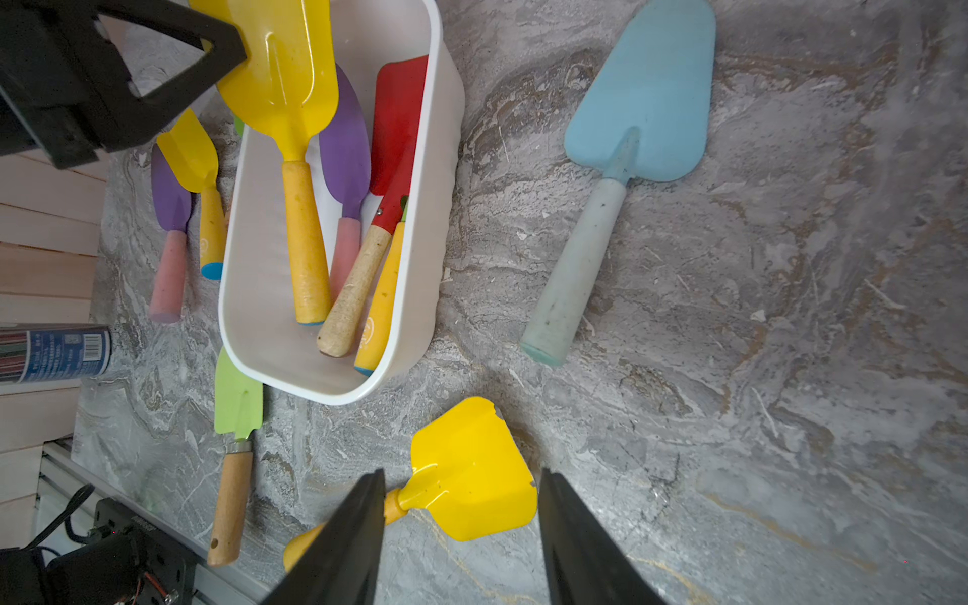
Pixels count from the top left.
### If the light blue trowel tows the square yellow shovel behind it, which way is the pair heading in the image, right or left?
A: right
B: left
A

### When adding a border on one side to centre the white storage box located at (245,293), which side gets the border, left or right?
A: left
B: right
A

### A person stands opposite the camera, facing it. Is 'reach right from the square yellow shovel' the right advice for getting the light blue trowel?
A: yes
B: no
B

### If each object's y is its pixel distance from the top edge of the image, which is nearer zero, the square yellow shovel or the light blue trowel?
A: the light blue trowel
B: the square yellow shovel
A

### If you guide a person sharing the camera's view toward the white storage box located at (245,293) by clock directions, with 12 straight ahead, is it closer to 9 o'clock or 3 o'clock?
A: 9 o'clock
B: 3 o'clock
A

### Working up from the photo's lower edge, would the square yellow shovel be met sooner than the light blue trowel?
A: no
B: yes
B

